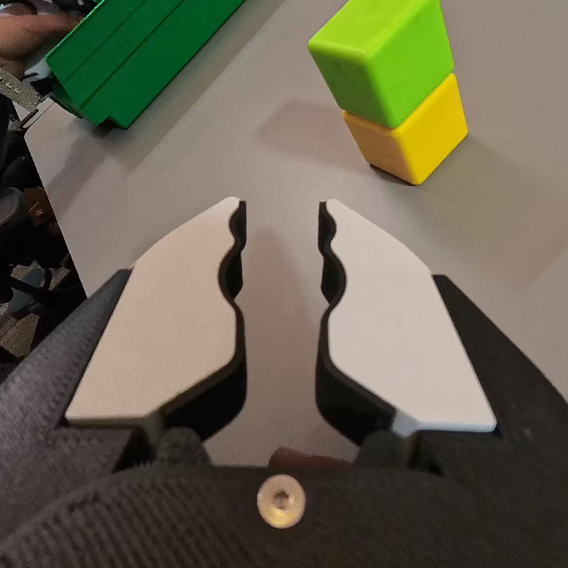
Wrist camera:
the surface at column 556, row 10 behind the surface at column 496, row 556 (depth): 6 in
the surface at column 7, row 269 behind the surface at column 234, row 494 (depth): 23 in
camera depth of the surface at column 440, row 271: 7 in
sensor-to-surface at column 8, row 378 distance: 3 in
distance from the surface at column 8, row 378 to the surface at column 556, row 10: 12 in
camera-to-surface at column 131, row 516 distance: 2 in
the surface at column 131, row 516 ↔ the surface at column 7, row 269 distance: 28 in
